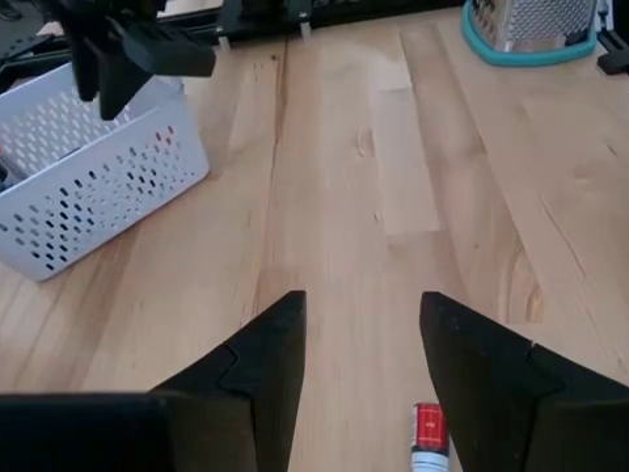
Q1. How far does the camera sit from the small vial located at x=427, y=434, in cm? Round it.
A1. 21

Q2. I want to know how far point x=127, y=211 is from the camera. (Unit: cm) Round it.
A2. 35

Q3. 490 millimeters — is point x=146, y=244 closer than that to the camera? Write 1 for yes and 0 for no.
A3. 1

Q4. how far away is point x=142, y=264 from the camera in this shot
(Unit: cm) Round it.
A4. 33

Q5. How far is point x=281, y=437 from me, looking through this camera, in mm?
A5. 78

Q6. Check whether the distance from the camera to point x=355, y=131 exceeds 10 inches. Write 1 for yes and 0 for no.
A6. 1

